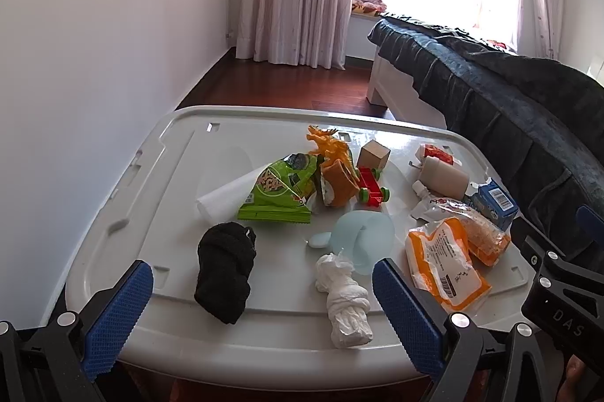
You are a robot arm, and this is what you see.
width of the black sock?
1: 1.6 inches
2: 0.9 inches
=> 1
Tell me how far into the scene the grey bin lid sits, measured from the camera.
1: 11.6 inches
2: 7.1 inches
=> 1
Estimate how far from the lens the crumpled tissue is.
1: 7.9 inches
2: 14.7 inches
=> 1
